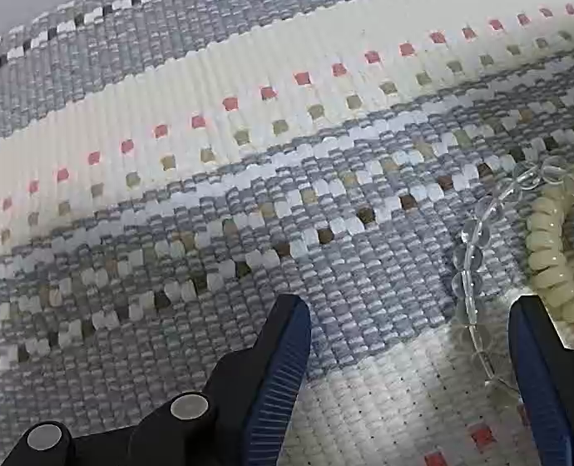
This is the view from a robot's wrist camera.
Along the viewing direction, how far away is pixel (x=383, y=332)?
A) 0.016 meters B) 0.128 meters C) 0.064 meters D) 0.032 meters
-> B
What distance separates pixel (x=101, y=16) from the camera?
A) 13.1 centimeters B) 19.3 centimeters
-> B
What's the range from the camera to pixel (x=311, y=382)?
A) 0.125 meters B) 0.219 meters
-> A
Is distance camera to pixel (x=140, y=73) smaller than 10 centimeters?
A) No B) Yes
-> A
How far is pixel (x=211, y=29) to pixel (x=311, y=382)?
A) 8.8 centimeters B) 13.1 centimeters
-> B
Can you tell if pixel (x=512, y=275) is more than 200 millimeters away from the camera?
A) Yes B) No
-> B
